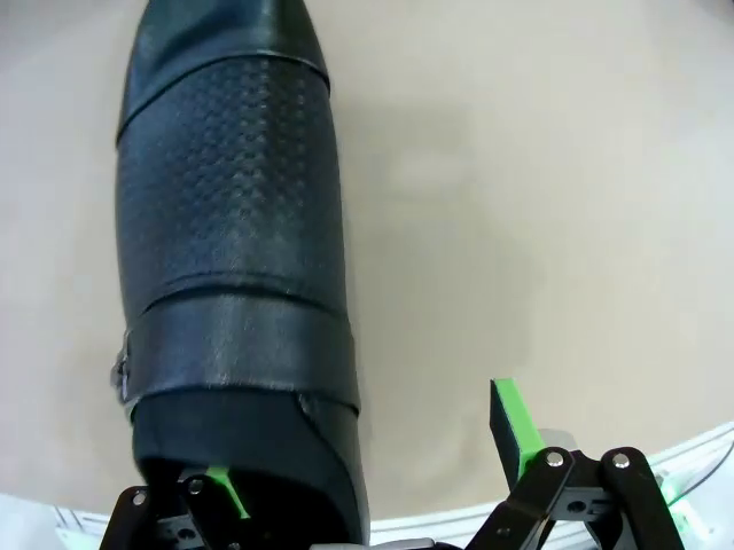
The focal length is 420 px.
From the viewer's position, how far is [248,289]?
10.7cm

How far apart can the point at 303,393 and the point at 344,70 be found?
12.6cm

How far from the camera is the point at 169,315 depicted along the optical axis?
4.27 inches

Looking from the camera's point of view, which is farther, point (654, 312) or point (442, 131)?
point (654, 312)

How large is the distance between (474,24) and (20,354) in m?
0.293

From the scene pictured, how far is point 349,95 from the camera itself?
0.520ft

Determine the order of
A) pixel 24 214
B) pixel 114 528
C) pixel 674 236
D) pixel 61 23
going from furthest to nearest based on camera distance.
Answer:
pixel 674 236, pixel 24 214, pixel 61 23, pixel 114 528

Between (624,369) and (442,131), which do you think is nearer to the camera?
(442,131)

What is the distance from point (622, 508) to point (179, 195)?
147mm

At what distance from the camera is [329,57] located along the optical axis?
154 millimetres

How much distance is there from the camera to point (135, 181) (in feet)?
0.398

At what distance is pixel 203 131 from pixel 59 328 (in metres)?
0.146

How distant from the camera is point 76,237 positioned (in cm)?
16.4

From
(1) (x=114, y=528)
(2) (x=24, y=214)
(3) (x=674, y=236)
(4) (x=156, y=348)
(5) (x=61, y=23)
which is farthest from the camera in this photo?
(3) (x=674, y=236)

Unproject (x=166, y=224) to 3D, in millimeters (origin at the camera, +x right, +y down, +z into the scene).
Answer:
(-62, -17, 116)

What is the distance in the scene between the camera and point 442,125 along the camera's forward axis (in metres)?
0.165

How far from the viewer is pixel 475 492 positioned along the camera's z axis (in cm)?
22.0

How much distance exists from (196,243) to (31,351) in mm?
165

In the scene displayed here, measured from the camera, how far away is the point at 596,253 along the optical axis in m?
0.185

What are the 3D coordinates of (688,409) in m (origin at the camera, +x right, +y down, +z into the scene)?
(0.223, 0.090, 0.223)

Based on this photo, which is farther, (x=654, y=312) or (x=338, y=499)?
(x=654, y=312)

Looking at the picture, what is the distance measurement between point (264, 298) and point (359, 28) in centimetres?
12.0

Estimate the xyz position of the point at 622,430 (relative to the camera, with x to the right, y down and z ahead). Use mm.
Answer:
(158, 94, 219)
